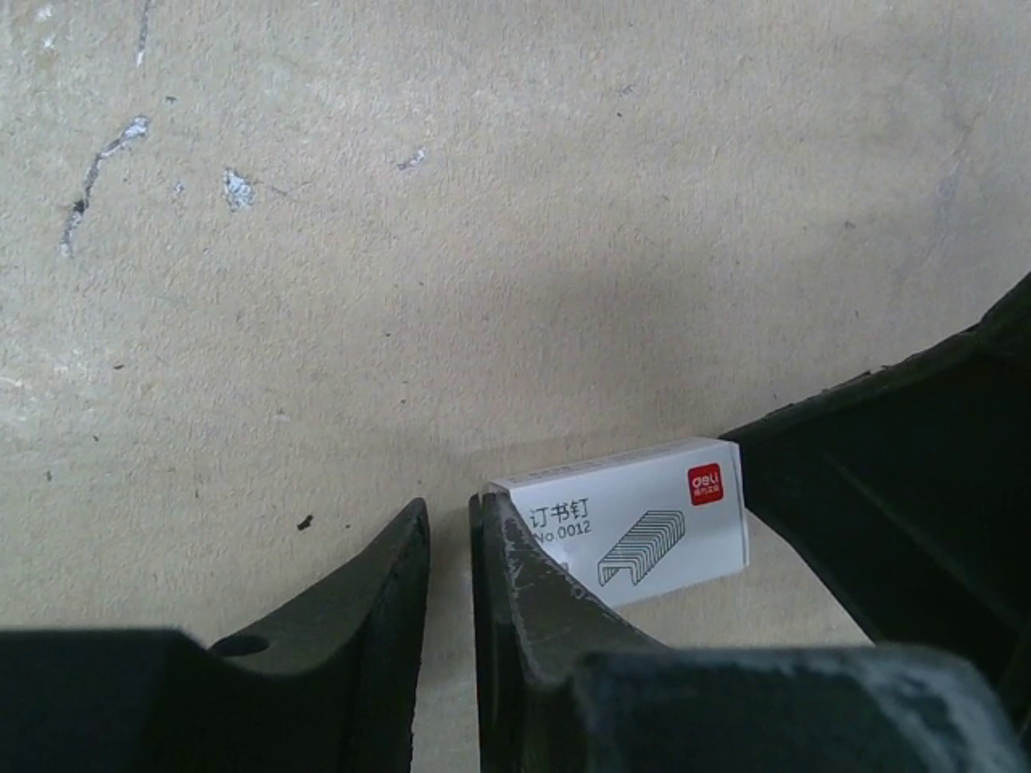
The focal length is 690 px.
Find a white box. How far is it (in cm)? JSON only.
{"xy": [630, 516], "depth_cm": 14.9}
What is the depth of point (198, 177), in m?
0.136
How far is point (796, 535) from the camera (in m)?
0.145
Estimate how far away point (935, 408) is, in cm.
11.1
